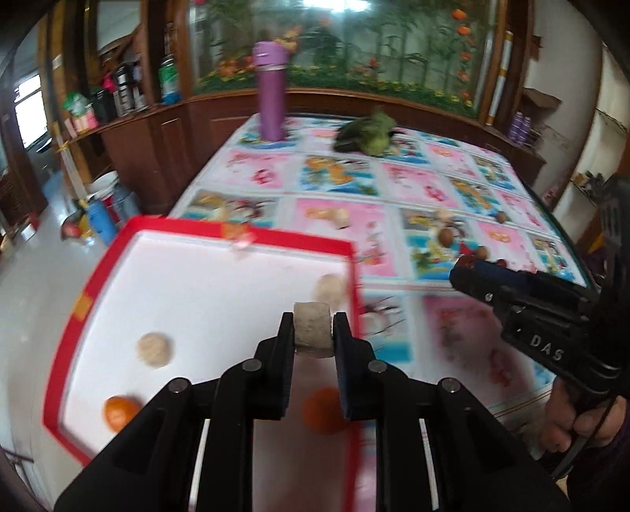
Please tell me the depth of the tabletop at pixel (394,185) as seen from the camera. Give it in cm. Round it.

37

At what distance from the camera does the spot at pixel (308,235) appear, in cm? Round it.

23

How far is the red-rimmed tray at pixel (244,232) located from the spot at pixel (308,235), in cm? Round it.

6

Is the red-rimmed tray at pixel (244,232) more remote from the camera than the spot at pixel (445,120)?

no

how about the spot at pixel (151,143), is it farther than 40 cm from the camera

yes

